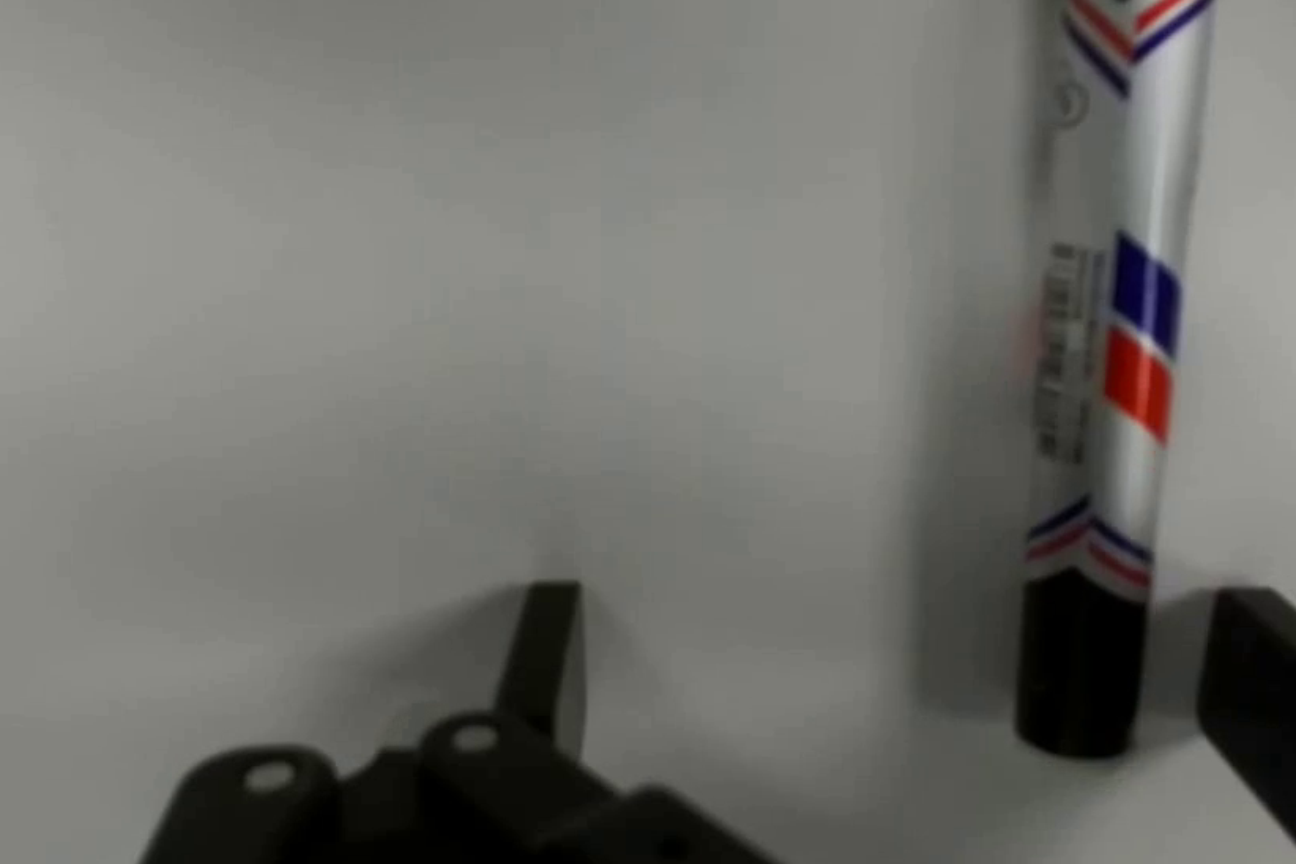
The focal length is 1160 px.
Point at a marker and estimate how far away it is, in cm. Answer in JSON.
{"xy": [1099, 530], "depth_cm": 13.7}
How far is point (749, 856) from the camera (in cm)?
9.1
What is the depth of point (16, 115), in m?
0.138
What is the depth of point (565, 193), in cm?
13.9
